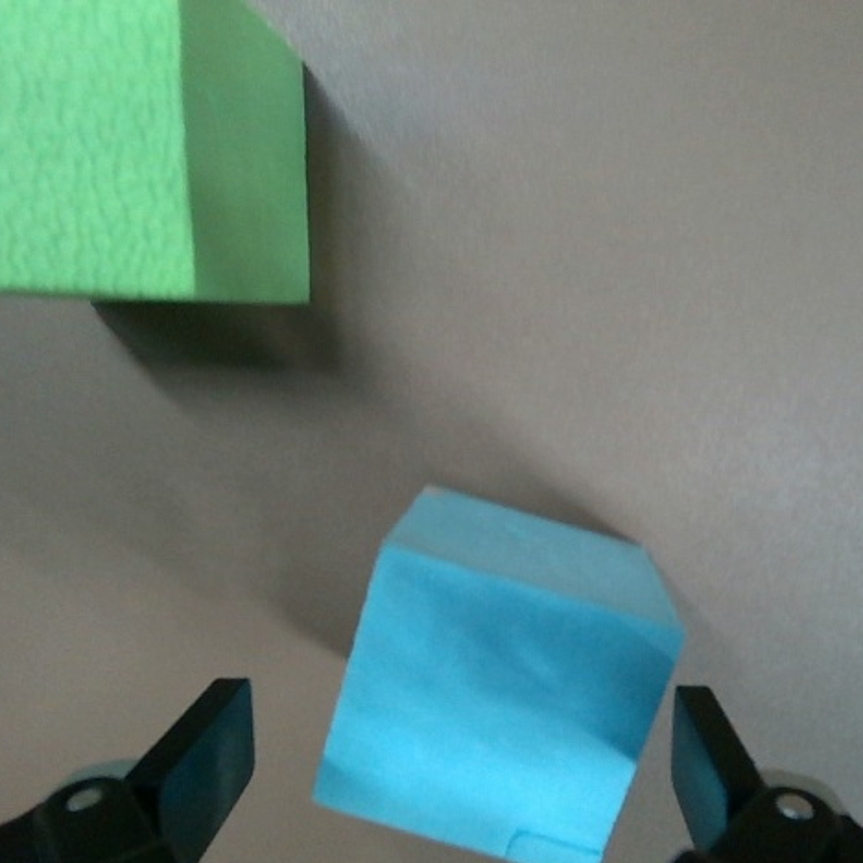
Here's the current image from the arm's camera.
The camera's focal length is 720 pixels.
**Question:** I'm teleoperating. How do I nudge the gripper in its own frame to get to the sky blue block at [504, 712]?
**Answer:** right 9 millimetres, then up 14 millimetres, then back 25 millimetres

